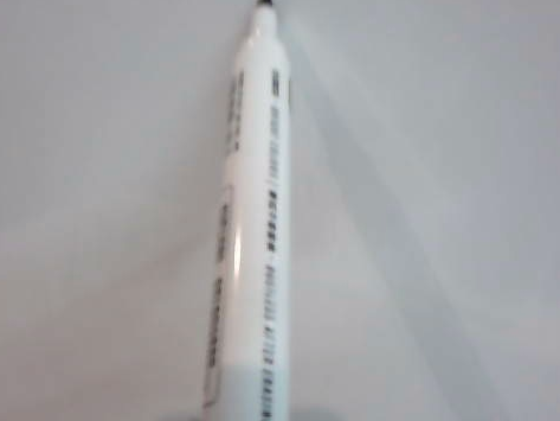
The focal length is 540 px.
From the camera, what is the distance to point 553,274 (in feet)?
0.451

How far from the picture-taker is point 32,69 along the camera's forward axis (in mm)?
190

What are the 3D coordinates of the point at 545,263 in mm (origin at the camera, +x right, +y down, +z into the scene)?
(69, 14, 138)

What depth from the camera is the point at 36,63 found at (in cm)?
18.9

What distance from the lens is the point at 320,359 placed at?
169 mm

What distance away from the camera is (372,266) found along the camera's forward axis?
0.156 metres

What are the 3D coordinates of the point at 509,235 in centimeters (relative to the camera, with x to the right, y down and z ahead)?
(6.0, 0.7, 14.0)

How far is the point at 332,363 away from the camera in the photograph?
16.7 centimetres

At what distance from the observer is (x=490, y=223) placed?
0.141 metres

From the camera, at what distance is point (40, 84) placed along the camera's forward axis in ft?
0.625

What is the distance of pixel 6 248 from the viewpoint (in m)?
0.215
